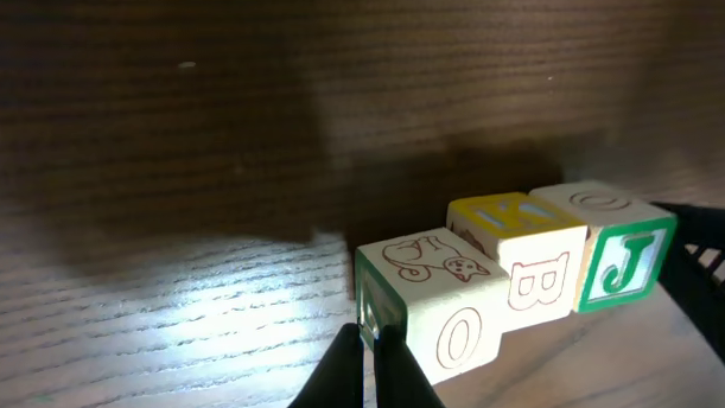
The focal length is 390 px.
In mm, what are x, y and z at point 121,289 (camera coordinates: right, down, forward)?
(-63, 22, 100)

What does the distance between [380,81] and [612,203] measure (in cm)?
8.1

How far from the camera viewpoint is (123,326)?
0.340ft

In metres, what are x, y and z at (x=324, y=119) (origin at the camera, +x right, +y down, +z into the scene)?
(-0.010, -0.023, 0.103)

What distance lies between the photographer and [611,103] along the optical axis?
0.445 ft

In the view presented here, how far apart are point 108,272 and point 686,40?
0.662 feet

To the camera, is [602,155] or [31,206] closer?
[31,206]

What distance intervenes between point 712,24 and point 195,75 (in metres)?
0.18

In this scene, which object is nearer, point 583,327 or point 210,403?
point 210,403

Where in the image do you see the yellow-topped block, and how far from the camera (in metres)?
(515, 225), 0.104 metres

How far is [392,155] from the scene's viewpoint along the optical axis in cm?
11.3

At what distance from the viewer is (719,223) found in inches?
4.12

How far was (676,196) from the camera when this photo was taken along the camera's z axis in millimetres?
166

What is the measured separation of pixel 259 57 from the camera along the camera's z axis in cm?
9.3

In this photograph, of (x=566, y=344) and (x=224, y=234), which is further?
(x=566, y=344)

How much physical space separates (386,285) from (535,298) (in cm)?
4.3

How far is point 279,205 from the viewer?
0.11 metres

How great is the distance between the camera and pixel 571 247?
0.10 m
